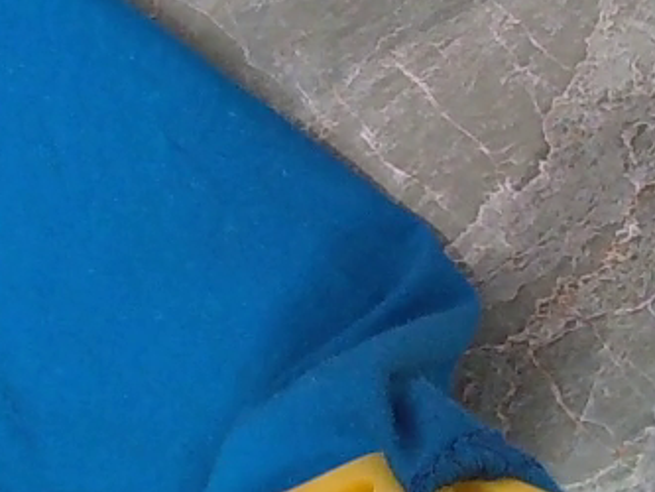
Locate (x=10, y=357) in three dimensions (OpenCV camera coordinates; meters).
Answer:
(-0.075, 0.026, 0.196)

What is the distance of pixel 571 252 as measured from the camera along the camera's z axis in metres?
0.144

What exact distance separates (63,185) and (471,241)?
0.314 ft

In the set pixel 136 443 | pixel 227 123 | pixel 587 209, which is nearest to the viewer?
pixel 587 209

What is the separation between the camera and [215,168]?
0.557 feet

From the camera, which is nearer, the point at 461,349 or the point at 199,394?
the point at 461,349

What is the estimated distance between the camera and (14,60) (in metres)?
0.184

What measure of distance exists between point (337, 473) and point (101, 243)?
114mm

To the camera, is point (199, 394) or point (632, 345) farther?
point (199, 394)

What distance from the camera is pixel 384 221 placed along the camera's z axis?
0.512 ft

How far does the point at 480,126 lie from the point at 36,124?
104 millimetres

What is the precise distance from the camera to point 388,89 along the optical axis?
15.3 centimetres

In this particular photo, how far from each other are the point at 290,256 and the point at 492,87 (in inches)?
2.18

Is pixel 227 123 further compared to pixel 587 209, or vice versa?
pixel 227 123

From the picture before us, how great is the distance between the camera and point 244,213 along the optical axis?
0.169 meters

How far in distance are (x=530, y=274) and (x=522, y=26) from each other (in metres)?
0.048

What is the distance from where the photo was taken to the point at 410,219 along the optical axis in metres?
0.154

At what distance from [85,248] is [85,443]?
4.6cm

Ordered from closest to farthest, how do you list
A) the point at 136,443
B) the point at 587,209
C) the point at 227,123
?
1. the point at 587,209
2. the point at 227,123
3. the point at 136,443

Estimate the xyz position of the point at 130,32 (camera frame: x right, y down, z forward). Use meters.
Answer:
(-0.043, -0.047, 0.171)

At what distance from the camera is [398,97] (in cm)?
15.3

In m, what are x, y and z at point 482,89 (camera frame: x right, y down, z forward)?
(0.030, -0.031, 0.146)

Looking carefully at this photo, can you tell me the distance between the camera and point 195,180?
0.564ft
